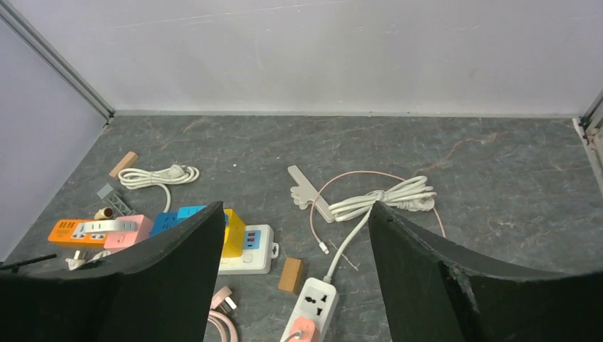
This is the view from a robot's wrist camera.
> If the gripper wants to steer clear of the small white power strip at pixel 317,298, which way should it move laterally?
left
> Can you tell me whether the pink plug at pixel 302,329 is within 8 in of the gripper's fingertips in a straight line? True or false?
false
